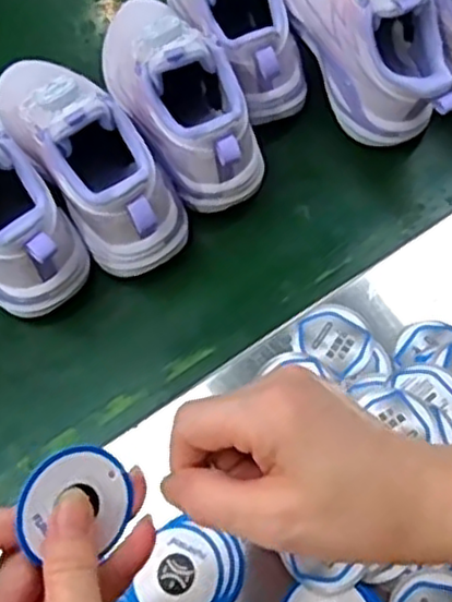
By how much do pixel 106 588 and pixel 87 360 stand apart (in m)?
0.20

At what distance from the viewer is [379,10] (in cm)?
46.9

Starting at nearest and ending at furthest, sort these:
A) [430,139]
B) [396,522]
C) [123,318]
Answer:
1. [396,522]
2. [123,318]
3. [430,139]

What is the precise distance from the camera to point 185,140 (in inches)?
18.83

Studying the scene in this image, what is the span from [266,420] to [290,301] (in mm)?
222

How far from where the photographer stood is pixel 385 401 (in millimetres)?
433

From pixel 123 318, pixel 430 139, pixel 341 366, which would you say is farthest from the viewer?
pixel 430 139

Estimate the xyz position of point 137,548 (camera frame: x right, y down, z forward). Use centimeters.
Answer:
(-3.6, 10.0, 31.9)

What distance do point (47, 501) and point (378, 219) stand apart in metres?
0.31

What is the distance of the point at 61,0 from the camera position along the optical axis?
713 millimetres

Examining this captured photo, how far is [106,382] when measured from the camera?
0.49 m

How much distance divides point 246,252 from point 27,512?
0.855 feet

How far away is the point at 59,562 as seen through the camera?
11.68 inches

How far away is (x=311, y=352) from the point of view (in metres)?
0.46

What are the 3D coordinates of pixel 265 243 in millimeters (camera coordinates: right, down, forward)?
(28, -41, 521)

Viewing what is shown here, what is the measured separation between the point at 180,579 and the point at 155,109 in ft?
0.94

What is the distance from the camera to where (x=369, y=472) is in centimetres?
28.8

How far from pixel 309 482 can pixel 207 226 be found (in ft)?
0.92

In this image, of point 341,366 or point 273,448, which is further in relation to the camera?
point 341,366

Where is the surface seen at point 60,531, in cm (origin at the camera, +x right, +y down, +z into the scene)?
(-6.5, 8.9, 30.3)

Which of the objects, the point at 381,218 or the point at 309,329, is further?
the point at 381,218

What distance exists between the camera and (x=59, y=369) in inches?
19.45
